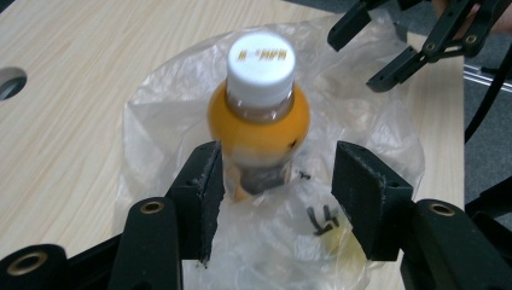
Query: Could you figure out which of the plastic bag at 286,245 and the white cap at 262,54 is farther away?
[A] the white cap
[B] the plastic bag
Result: B
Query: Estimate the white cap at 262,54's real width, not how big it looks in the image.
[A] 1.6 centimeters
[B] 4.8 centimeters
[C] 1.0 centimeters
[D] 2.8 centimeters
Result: D
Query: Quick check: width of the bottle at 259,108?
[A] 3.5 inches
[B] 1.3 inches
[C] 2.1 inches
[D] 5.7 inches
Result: C
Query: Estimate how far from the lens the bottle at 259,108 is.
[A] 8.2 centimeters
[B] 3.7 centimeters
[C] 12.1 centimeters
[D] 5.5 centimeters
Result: C
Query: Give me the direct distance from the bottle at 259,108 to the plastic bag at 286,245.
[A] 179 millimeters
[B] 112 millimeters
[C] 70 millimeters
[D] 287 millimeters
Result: B
